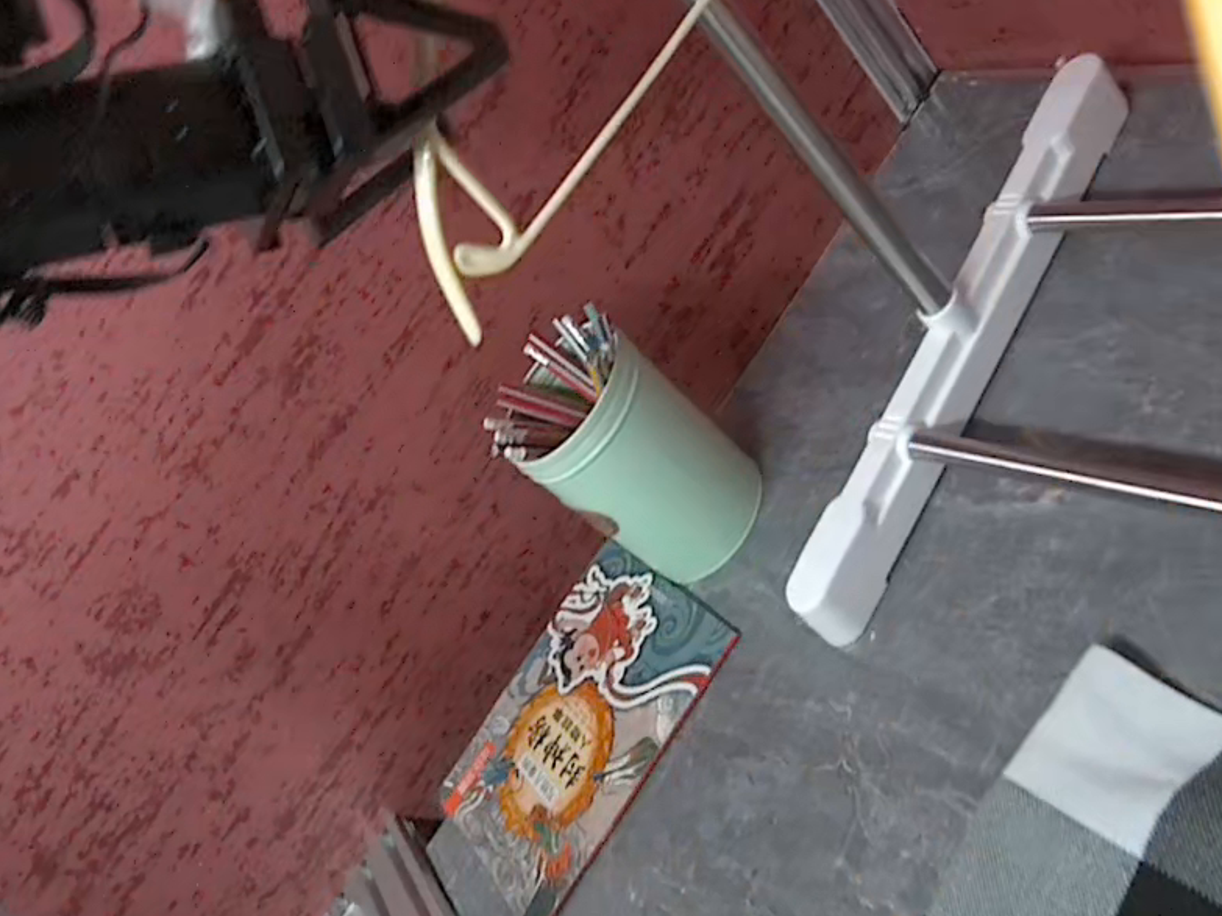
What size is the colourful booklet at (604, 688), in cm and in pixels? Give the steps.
Physical size ≈ 23.0 cm
Endpoints: (488, 869), (672, 584)
Size in pixels = √((672 − 488)² + (869 − 584)²) = 339 px
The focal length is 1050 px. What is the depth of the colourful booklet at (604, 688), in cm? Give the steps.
Distance = focal length × physical size / size in pixels = 1050 × 23.0 / 339 = 71.2 cm
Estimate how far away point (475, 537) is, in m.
0.832
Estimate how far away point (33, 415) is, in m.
0.659
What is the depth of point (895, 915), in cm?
53.0
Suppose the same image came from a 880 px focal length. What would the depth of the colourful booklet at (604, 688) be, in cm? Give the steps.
Distance = focal length × physical size / size in pixels = 880 × 23.0 / 339 = 59.7 cm
